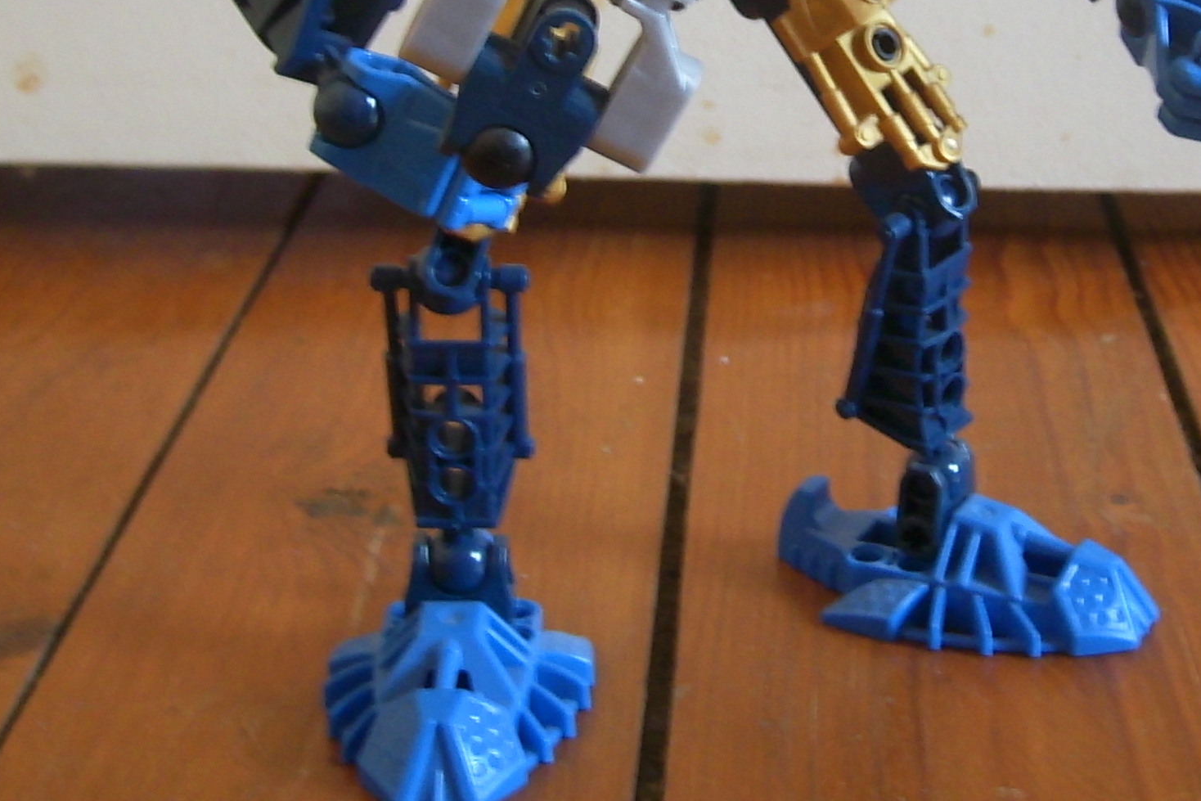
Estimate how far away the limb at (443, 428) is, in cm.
38.1
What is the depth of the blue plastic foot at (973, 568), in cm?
42.0
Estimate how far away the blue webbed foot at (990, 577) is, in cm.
42.0
